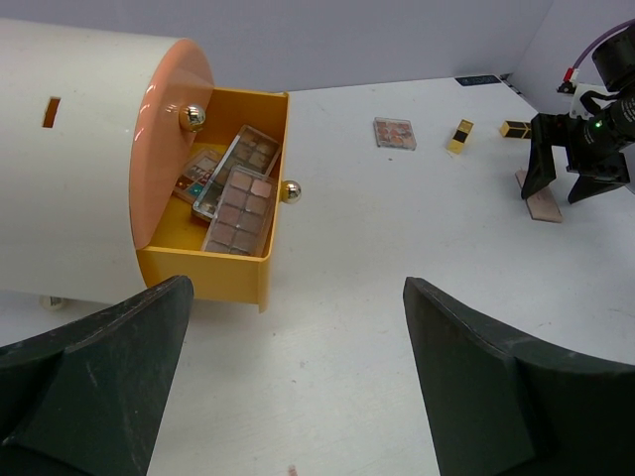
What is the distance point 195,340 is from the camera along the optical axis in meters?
0.414

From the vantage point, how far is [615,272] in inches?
21.48

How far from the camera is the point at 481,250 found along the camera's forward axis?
541 millimetres

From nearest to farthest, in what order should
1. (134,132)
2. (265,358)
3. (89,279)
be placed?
(134,132) < (89,279) < (265,358)

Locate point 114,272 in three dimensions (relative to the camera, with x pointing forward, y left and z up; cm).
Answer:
(28.7, 14.5, -2.2)

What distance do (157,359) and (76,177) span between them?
0.182m

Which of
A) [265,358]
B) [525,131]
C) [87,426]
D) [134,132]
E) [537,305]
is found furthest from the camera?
[525,131]

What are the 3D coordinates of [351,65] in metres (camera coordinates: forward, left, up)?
(0.734, -0.079, 0.333)

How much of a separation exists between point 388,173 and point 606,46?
0.309 m

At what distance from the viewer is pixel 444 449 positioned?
106mm

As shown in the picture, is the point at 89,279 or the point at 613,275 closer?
the point at 89,279

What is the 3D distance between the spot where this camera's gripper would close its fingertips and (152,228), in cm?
17.1

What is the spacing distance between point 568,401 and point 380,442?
0.364 meters

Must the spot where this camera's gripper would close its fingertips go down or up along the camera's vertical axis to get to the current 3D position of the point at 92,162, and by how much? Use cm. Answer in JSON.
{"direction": "up", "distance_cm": 6.7}

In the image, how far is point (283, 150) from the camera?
0.353m

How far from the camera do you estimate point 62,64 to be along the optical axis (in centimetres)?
26.2

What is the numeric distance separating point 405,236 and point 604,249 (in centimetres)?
30.8

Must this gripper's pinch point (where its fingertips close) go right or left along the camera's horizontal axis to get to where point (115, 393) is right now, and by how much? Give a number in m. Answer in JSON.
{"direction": "left", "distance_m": 0.042}

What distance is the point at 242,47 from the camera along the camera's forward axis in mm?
633

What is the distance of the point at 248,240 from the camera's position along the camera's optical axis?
354 mm

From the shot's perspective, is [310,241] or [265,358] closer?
[265,358]

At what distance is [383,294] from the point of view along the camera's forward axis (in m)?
0.478

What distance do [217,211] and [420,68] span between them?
628 millimetres

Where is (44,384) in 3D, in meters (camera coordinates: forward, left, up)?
(0.069, 0.048, -0.026)

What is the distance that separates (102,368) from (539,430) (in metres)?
0.089

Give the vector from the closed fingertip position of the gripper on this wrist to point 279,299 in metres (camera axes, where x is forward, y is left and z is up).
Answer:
(0.306, 0.031, -0.051)

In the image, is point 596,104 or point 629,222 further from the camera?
point 629,222
